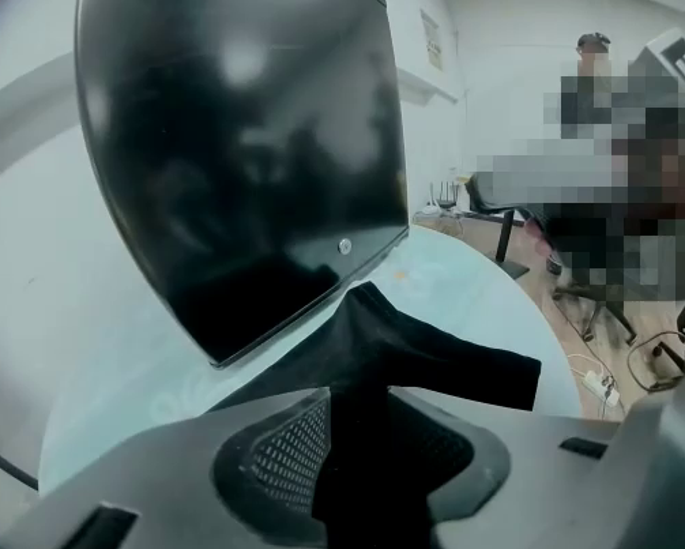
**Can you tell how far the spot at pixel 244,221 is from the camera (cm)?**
Roughly 18.0 cm from the viewpoint.

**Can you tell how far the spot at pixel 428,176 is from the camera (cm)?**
Roughly 178.5 cm from the viewpoint.

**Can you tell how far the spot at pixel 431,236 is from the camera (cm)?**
Roughly 42.1 cm from the viewpoint.

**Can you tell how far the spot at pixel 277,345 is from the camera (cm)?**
Roughly 24.8 cm from the viewpoint.

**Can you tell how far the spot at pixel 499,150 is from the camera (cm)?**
Roughly 174.4 cm from the viewpoint.

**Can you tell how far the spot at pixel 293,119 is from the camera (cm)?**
Roughly 17.8 cm from the viewpoint.

